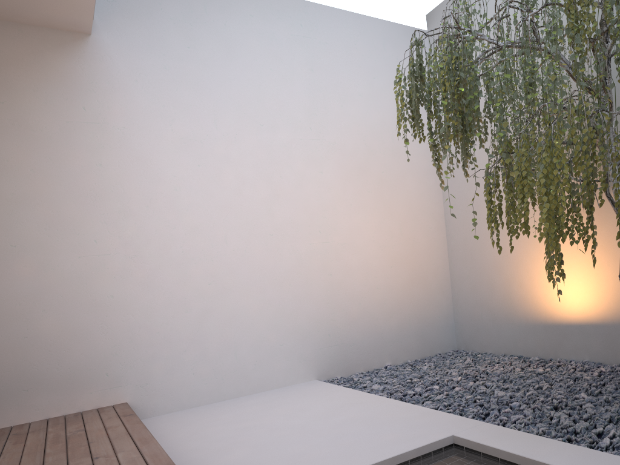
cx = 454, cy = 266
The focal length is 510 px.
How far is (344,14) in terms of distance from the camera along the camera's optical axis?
4560 millimetres

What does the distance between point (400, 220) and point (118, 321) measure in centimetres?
235

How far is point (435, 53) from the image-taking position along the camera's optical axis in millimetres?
2718

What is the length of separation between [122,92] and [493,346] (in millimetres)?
3489

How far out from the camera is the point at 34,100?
319cm

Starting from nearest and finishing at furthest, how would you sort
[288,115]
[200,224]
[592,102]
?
[592,102]
[200,224]
[288,115]

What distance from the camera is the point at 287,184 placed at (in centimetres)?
414

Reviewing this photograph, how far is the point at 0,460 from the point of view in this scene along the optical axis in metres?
2.30

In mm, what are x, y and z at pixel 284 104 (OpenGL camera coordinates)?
(-1409, 1329, -4166)

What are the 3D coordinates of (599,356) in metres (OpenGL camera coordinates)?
(1.09, -0.66, -3.74)

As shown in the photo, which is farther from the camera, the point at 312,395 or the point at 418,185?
the point at 418,185

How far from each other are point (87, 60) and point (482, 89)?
2.93 metres

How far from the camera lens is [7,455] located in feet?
7.82

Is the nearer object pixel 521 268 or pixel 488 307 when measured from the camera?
pixel 521 268

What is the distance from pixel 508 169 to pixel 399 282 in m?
2.44

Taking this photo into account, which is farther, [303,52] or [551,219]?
[303,52]

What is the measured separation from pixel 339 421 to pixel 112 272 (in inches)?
75.6

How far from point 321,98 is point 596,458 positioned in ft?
12.1

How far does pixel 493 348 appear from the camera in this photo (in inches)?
183

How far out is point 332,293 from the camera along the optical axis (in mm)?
4315

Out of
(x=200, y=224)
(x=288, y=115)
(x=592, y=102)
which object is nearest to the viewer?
(x=592, y=102)

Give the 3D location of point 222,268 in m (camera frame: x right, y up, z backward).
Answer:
(-1.72, -0.01, -3.80)

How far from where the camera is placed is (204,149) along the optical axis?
378cm
